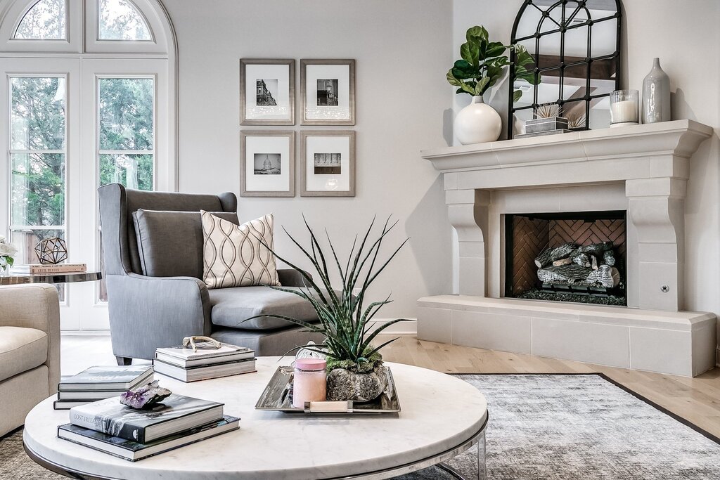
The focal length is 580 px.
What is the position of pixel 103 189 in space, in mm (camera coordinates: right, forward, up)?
(-1331, 3004, 262)

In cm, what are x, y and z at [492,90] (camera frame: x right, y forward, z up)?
(99, 434, 112)

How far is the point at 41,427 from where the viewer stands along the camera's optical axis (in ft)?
3.99

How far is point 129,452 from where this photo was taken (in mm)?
1044

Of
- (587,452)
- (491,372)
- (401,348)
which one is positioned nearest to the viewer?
(587,452)

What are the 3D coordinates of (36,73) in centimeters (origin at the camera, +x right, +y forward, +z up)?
(-252, 452, 130)

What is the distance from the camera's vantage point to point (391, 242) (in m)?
4.59

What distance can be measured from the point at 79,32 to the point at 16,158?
43.2 inches

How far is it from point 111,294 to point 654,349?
2913 millimetres

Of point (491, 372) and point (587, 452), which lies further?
point (491, 372)

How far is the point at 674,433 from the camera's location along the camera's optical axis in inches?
84.7

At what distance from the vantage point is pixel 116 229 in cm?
293

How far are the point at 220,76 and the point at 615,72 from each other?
2.88 metres

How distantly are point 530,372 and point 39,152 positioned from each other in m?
3.96

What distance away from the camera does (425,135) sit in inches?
181

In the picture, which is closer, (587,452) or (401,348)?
(587,452)

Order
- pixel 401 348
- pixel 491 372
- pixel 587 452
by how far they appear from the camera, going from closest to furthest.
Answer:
pixel 587 452 → pixel 491 372 → pixel 401 348

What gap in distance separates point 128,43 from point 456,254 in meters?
3.06

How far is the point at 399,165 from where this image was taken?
15.1 ft

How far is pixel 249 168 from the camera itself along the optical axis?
15.0 ft

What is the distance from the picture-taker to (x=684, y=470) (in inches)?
70.4

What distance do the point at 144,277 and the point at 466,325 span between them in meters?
2.17
